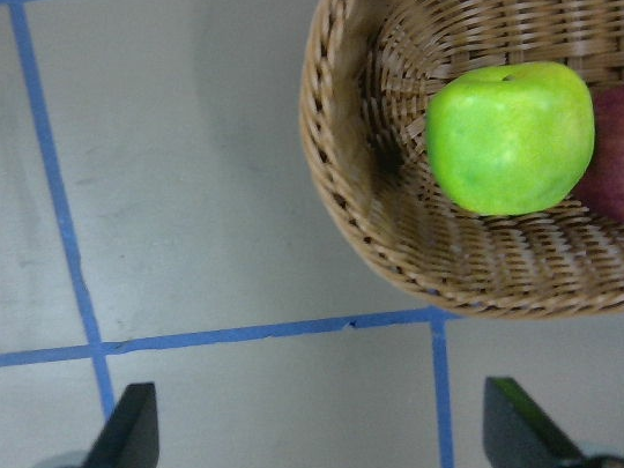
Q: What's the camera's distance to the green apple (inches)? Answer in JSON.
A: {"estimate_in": 9.8}
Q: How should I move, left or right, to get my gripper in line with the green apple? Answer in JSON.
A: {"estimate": "right"}
